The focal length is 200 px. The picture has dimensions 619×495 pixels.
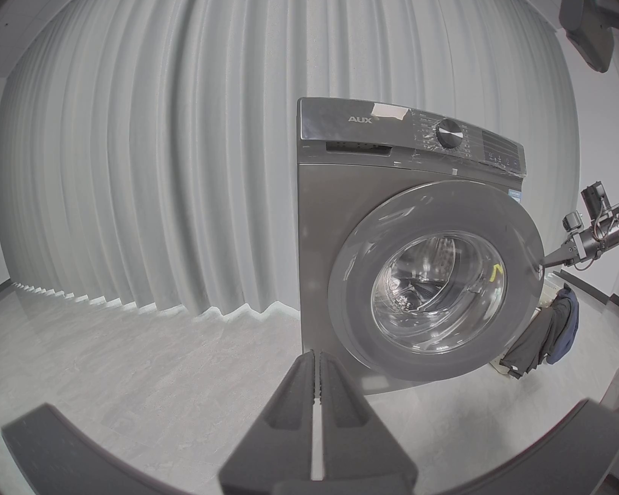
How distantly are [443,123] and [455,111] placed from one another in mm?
810

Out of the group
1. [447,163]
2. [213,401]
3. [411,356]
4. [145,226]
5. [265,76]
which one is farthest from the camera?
[145,226]

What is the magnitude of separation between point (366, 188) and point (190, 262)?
94.2cm

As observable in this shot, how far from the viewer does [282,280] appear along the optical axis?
3.338 feet

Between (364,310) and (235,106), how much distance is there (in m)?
0.921

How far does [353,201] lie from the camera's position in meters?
0.362

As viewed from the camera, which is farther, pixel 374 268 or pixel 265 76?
pixel 265 76

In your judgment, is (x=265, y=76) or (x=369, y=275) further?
(x=265, y=76)

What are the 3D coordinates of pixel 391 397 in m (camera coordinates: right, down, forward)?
(0.291, 0.537, 0.563)

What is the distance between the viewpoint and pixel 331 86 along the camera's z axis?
700 millimetres

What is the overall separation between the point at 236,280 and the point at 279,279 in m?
0.240

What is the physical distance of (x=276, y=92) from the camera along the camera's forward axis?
2.361 feet

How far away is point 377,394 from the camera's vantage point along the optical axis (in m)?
0.577

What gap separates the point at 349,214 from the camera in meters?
0.371

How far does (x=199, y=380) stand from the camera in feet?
2.025

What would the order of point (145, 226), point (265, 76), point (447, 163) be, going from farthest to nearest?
point (145, 226), point (265, 76), point (447, 163)

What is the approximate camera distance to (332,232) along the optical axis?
382 mm

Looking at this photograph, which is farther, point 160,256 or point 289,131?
point 160,256

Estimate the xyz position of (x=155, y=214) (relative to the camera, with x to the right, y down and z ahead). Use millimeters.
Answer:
(-798, -174, 856)

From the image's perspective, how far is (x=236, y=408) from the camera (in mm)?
530

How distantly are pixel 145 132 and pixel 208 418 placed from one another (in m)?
1.253

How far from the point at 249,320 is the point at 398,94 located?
1.376 m

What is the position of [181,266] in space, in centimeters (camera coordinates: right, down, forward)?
(-65.2, 9.7, 89.6)
